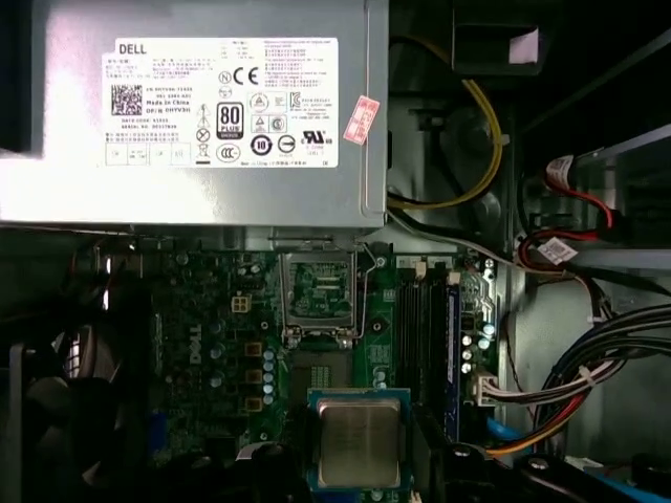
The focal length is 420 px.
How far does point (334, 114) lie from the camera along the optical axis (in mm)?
135

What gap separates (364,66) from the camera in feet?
0.441

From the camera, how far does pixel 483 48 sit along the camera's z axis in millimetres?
141

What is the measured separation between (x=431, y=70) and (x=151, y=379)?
0.867 ft

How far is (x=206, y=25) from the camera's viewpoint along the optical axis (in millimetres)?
134

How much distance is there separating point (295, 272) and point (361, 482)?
0.496 ft

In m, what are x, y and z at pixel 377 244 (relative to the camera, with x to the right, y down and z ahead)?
(0.029, -0.008, 0.285)

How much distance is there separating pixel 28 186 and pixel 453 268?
9.06 inches

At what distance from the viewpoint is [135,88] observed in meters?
0.134

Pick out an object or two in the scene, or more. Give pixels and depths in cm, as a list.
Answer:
- open socket (321, 369): 27.6 cm

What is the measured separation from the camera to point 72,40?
13.4 centimetres

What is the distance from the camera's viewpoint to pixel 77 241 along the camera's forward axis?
0.195 m

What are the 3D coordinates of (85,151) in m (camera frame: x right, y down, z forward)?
(-0.082, -0.034, 0.135)

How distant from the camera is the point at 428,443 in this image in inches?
4.56

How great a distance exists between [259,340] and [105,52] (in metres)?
0.189

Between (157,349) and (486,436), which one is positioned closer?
(486,436)

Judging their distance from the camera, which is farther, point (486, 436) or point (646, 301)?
point (486, 436)

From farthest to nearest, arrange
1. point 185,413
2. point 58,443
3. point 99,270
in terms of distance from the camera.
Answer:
point 185,413
point 99,270
point 58,443
